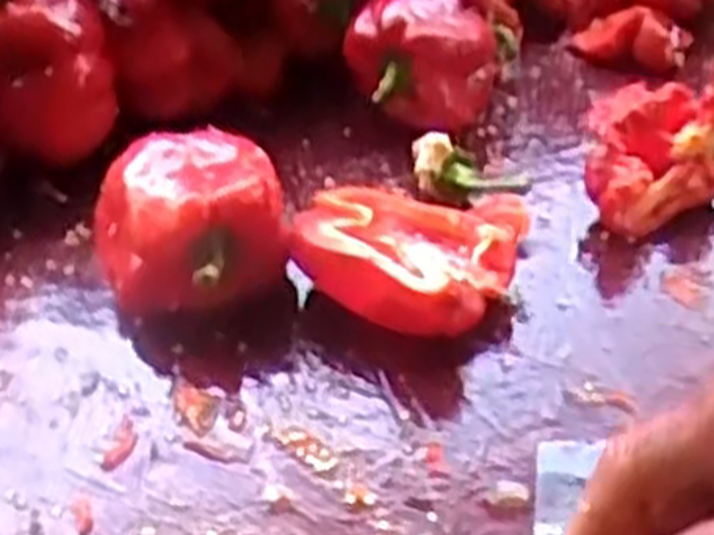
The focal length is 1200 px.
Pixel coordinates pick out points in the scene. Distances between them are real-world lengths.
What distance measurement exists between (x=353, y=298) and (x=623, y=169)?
0.566 ft

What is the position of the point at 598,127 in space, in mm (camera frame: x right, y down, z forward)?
(147, -85, 724)

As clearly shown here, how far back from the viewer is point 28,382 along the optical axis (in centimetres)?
64.8

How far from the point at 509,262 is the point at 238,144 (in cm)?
16.8

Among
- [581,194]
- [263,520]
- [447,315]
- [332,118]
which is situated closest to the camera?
[263,520]

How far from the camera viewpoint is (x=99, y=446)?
0.61 metres

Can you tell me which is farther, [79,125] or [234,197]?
[79,125]

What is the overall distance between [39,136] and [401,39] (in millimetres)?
236

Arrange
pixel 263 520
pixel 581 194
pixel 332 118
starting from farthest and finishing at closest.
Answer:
pixel 332 118, pixel 581 194, pixel 263 520

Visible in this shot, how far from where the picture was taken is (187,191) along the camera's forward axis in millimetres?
653

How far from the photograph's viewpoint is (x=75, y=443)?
0.61 metres

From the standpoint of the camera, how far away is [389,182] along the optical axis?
0.75 meters

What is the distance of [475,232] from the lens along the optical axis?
0.68 meters

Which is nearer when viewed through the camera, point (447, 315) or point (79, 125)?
point (447, 315)

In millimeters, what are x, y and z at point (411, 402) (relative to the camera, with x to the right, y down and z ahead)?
(28, 69, 617)

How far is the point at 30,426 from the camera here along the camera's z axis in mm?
626

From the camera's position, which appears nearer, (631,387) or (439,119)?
(631,387)

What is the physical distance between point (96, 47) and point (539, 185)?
293 millimetres

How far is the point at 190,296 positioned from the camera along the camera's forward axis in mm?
648

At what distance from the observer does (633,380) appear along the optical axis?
0.62m

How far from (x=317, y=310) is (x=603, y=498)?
1.108ft

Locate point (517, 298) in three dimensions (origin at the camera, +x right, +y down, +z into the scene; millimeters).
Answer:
(88, 17, 661)

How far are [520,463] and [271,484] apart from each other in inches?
4.75
